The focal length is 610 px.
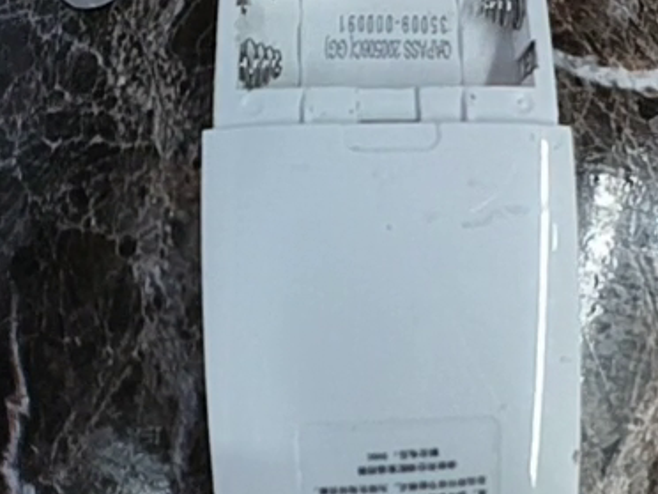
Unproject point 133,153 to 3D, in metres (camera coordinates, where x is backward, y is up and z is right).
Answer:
(-0.102, 0.016, -0.034)

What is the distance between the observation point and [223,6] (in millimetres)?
88

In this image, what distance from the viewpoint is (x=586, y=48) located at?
105 mm

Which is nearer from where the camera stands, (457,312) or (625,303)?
(457,312)

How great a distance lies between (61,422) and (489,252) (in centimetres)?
7.9

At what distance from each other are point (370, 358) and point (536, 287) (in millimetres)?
25

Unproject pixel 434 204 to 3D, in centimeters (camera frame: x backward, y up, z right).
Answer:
(-8.2, 0.6, 1.4)

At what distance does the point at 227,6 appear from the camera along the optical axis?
0.088m

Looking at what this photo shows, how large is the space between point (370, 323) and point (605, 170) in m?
0.056

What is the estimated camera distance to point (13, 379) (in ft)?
0.325

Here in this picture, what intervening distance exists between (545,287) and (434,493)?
33 mm

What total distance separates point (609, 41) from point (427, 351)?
72 mm

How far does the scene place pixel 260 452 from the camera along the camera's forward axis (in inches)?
3.22

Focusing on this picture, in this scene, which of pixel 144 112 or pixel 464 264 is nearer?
pixel 464 264

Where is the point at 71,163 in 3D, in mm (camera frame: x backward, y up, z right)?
(-102, 15, -46)

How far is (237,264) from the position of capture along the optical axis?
8.3 cm

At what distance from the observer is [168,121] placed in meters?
0.102

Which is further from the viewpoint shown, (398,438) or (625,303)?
(625,303)

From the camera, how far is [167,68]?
0.103m

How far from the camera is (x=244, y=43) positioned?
3.55 inches
